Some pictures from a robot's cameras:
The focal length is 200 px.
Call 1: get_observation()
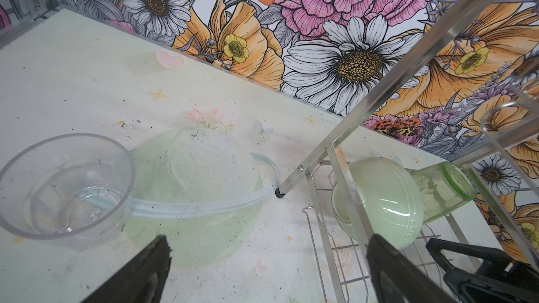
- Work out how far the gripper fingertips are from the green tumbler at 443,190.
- 36.8 cm, roughly.
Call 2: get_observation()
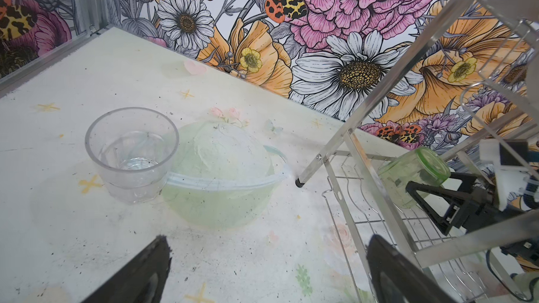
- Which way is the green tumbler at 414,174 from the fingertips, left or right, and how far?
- I'd say 25.1 cm to the right.
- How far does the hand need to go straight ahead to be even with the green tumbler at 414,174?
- 21.4 cm.
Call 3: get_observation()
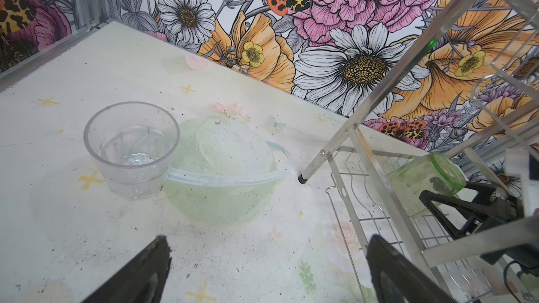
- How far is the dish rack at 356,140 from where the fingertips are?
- Approximately 21.0 cm.
